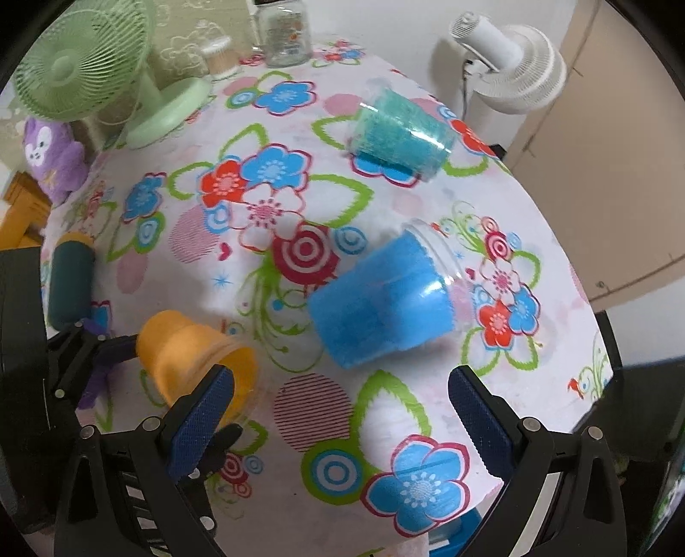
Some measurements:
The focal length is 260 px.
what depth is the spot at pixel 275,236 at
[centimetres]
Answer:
21.3
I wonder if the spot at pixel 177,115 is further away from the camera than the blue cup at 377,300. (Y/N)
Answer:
Y.
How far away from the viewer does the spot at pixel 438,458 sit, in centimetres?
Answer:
16.0
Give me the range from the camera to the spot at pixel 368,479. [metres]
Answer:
0.159
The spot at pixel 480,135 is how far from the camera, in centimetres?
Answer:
93.9
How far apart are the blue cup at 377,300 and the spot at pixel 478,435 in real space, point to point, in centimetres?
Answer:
8.1
